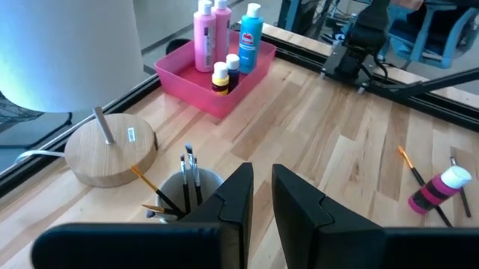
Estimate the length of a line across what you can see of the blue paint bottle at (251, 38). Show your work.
Actual size ~ 4.7 cm
Opposite edges: (239, 37), (259, 39)
Size in the image = sqrt((259 - 239)**2 + (39 - 37)**2) = 20 px
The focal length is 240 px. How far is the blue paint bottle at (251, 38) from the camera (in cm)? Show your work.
Depth = focal length * actual size / size in the image = 240 * 4.7 / 20 = 56.4 cm
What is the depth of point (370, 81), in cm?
62.5
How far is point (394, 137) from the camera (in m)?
0.530
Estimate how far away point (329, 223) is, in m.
0.058
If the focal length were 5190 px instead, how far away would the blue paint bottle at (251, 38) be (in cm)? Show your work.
Depth = focal length * actual size / size in the image = 5190 * 4.7 / 20 = 1219.7 cm
